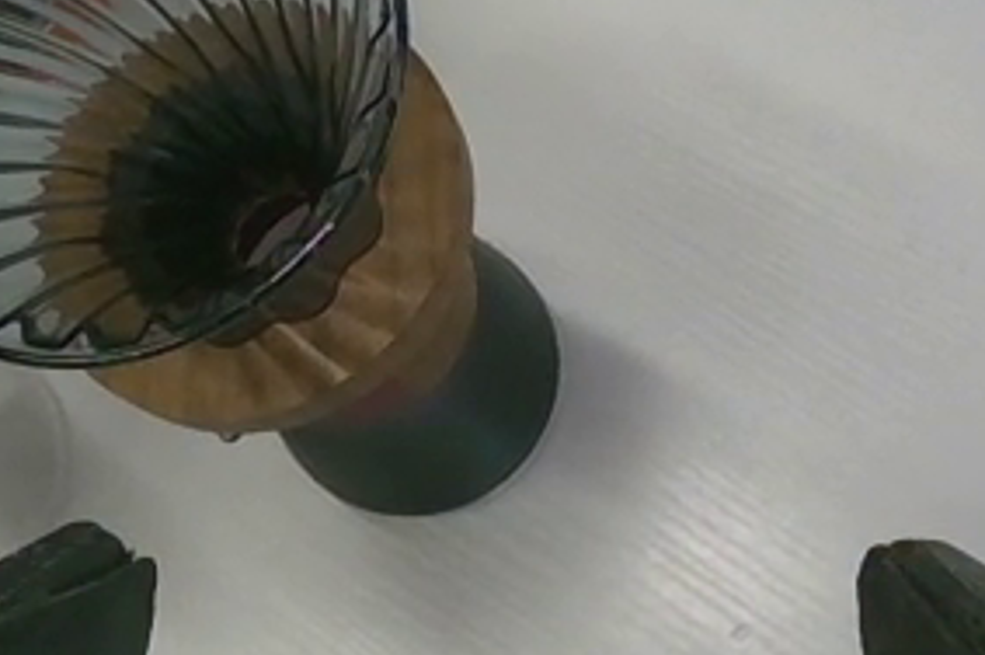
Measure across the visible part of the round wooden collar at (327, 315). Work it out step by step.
Physical size ≈ 7.7 cm
Opposite edges: (210, 430), (471, 175)
Size in pixels = √((471 - 210)² + (430 - 175)²) = 365 px
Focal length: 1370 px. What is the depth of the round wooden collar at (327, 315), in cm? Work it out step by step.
Distance = focal length · physical size / size in pixels = 1370 · 7.7 / 365 = 28.9 cm
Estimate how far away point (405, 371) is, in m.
0.304
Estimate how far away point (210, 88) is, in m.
0.299
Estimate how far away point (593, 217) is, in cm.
43.4
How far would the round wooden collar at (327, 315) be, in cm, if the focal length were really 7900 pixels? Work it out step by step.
Distance = focal length · physical size / size in pixels = 7900 · 7.7 / 365 = 166.7 cm
